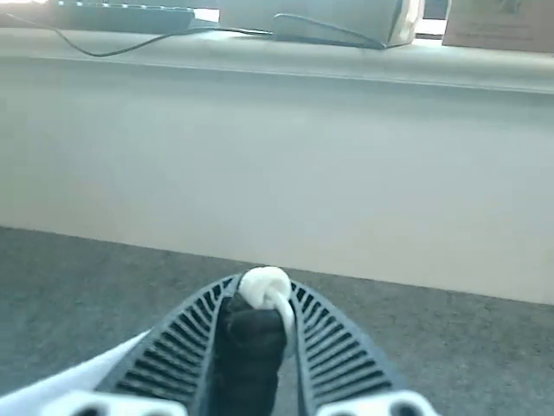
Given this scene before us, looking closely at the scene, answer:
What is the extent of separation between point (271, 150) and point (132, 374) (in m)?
0.37

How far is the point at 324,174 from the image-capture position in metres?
0.44

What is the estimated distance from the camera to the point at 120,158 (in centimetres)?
48.1

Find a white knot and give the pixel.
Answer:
(264, 286)

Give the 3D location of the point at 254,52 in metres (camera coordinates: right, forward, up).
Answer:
(-0.031, 0.382, 0.152)

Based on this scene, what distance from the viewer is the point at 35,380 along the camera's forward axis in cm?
33.6

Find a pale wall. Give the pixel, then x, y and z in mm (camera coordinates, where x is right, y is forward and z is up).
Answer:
(277,173), at (-11, 452, 40)

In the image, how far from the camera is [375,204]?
44.8cm

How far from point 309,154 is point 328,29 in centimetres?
12.9

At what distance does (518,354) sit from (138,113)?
1.550 feet

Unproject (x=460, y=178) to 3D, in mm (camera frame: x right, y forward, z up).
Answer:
(185, 417, 31)

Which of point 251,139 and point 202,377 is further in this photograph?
point 251,139

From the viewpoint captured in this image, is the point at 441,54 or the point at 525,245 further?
the point at 525,245

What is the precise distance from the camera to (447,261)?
1.517 feet

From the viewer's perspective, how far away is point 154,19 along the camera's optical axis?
0.38 metres

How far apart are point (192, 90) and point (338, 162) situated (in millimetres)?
178

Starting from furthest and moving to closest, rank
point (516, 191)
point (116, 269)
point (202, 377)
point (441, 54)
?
1. point (116, 269)
2. point (516, 191)
3. point (441, 54)
4. point (202, 377)

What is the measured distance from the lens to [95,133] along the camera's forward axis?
1.547 ft

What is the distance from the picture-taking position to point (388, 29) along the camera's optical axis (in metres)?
0.35
